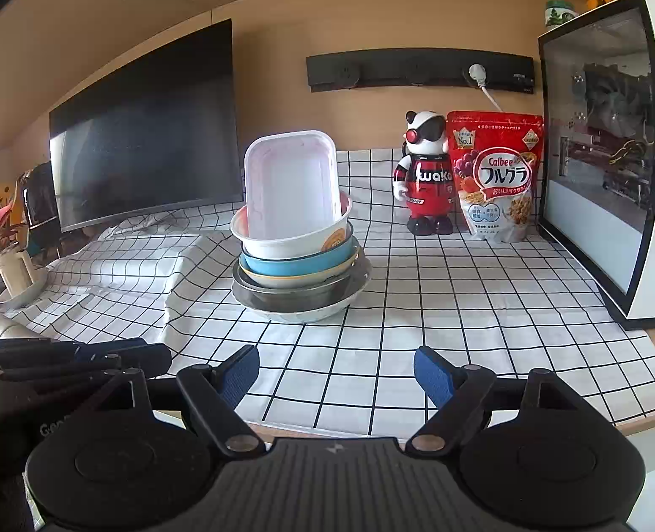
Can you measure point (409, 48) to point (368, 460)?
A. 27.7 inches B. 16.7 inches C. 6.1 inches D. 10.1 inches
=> A
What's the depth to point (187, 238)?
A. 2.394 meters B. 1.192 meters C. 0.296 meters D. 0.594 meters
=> D
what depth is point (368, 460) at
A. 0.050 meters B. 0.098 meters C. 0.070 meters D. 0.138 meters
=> A
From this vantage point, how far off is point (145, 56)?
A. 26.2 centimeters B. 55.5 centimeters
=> B
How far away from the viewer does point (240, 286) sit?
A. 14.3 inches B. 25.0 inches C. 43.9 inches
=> A
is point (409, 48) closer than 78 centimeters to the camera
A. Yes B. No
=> A
